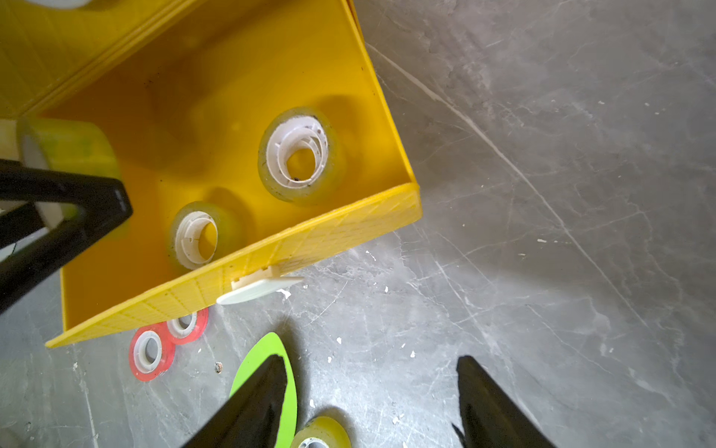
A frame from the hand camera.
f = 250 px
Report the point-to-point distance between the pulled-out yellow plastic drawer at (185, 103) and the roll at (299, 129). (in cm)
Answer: 12.3
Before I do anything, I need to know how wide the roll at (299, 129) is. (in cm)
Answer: 5.0
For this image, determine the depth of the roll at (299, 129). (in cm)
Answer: 14.7
